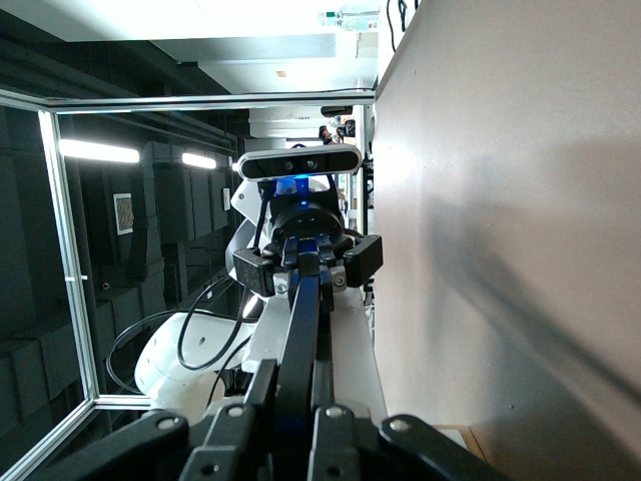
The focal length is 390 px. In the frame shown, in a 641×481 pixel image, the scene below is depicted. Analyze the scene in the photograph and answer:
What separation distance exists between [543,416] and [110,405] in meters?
1.761

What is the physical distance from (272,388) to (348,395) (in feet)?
0.142

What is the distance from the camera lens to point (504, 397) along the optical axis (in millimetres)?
321

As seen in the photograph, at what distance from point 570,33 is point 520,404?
0.252m

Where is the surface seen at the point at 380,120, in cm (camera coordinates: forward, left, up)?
(119.0, -17.5, 37.3)

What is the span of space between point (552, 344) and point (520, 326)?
0.044 meters

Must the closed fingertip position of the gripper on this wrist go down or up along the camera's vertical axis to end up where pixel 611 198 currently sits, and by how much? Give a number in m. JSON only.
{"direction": "up", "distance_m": 0.081}

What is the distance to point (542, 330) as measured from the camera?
0.258 metres

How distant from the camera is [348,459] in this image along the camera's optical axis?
9.0 cm

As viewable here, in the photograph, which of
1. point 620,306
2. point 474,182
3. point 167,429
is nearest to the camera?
point 167,429

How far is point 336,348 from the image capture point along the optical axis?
0.204 meters

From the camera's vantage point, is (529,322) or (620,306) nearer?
(620,306)

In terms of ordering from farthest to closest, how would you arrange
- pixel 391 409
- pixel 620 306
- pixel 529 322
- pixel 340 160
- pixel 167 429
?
pixel 391 409 → pixel 340 160 → pixel 529 322 → pixel 620 306 → pixel 167 429

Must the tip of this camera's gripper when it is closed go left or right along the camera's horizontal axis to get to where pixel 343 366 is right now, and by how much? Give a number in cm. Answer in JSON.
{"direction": "right", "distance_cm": 2.1}

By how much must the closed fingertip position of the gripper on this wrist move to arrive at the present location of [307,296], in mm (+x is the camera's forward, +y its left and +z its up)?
(46, -3, 31)

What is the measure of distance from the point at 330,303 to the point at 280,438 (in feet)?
0.352

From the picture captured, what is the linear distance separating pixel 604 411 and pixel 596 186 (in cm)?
11.6

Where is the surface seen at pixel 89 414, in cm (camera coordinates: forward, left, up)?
(156.1, 95.0, -70.1)

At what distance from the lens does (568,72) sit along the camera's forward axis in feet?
0.727

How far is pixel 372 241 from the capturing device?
289mm

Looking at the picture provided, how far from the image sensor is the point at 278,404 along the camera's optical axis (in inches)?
5.20

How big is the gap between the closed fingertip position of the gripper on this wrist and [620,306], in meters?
0.158

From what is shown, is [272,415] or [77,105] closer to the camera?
[272,415]

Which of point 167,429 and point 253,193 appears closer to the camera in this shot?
point 167,429

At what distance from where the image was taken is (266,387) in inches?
5.35

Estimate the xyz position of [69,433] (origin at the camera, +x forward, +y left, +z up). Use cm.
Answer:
(143.1, 94.5, -71.4)

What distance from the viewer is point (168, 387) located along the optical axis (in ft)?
1.990
